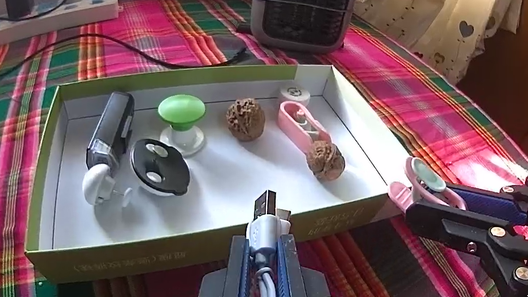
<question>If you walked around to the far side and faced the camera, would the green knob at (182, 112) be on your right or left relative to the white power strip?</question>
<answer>left</answer>
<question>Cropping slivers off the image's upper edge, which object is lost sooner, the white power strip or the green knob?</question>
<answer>the white power strip</answer>
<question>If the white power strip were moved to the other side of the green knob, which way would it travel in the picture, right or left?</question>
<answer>right</answer>
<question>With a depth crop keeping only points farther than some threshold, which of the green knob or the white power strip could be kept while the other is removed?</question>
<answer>the white power strip</answer>
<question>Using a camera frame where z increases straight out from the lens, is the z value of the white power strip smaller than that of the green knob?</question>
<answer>no</answer>
